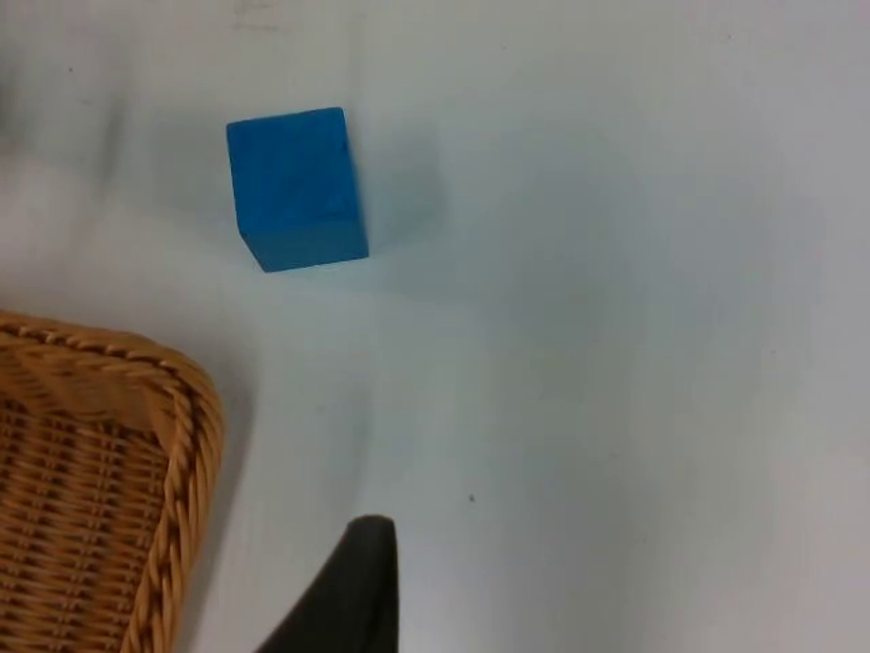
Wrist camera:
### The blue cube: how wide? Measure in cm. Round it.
5

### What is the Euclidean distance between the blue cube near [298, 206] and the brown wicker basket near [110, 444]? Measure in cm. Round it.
13

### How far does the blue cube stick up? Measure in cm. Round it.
5

